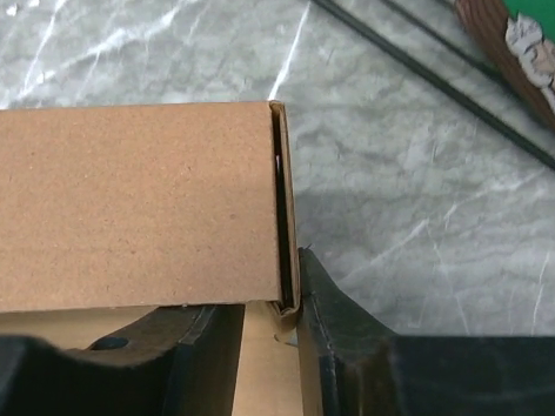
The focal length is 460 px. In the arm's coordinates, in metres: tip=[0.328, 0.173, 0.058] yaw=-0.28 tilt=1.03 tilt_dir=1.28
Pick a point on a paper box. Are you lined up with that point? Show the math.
Paper box: at (88, 206)
Going straight down, the gripper lands at: (268, 260)
Gap right in the image ≈ -0.039 m
Gap up in the image ≈ 0.010 m
Image right, in the arm's axes = (cos(yaw), sin(yaw)) = (cos(-0.28), sin(-0.28)) = (0.961, -0.276)
Image up, in the arm's axes = (-sin(yaw), cos(yaw)) = (0.276, 0.961)
Move = gap right × image right + gap up × image up = -0.039 × (0.961, -0.276) + 0.010 × (0.276, 0.961) = (-0.035, 0.020) m
New position = tip + move = (0.328, 0.173) + (-0.035, 0.020) = (0.293, 0.193) m
Length of the move = √((-0.035)² + 0.020²) = 0.040 m
Lined up (within 0.02 m)? 0.040 ≥ 0.02, so no
